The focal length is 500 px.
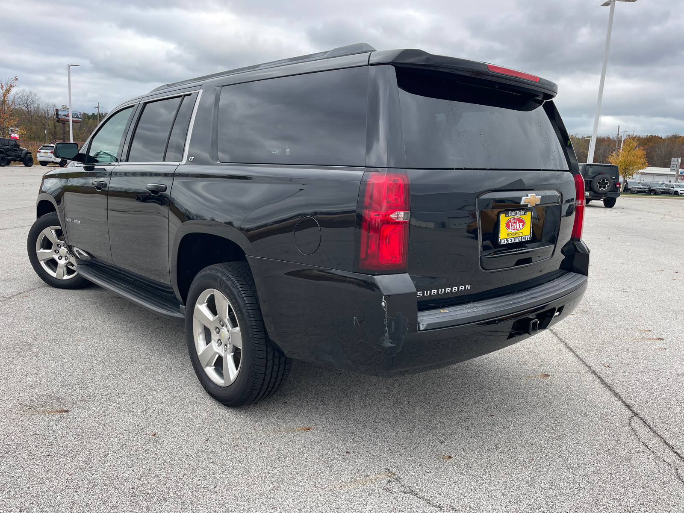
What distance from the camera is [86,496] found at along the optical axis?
2.07 meters

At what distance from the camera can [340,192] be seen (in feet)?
7.12

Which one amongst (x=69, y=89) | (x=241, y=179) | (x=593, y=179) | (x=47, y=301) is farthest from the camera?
(x=69, y=89)

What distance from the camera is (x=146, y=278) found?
3.62 meters

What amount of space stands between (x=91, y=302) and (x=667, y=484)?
4.66 m

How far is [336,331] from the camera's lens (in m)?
2.24

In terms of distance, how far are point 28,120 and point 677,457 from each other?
245ft

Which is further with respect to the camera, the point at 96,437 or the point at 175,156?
the point at 175,156

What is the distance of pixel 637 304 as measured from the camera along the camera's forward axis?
17.2ft

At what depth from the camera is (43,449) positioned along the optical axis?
2391 mm

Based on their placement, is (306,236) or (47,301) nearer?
(306,236)

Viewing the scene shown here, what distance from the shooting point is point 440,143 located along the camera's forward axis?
91.4 inches

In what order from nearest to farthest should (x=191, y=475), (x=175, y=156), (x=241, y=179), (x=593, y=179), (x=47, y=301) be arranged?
(x=191, y=475) → (x=241, y=179) → (x=175, y=156) → (x=47, y=301) → (x=593, y=179)

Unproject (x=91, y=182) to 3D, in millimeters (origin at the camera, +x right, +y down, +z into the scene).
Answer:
(-2084, -618, 4152)

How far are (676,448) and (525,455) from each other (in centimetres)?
80

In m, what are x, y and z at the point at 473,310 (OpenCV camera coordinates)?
(0.61, 0.25, 2.34)

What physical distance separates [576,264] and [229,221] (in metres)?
2.12

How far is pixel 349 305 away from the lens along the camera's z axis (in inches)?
84.7

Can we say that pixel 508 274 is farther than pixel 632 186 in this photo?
No

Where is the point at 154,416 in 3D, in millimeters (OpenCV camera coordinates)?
(-1031, 879, 2736)

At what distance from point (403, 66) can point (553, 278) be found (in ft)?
5.12

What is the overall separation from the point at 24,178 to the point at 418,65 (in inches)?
1001

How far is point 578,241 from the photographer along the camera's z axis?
10.4 feet
